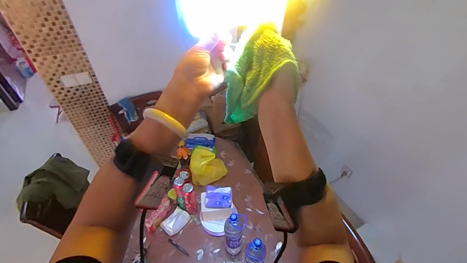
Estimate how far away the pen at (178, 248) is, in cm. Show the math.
Edge pixels: (168, 239), (189, 255)
Actual size across the view ~ 13.8 cm
Size in the image = sqrt((189 - 168)**2 + (255 - 239)**2) = 26 px
Focal length ~ 220 px
Distance = focal length * actual size / size in the image = 220 * 13.8 / 26 = 116.8 cm
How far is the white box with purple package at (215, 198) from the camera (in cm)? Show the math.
Edge pixels: (210, 185), (210, 220)
Actual size across the view ~ 19.3 cm
Size in the image = 220 - 185 = 35 px
Distance = focal length * actual size / size in the image = 220 * 19.3 / 35 = 121.3 cm
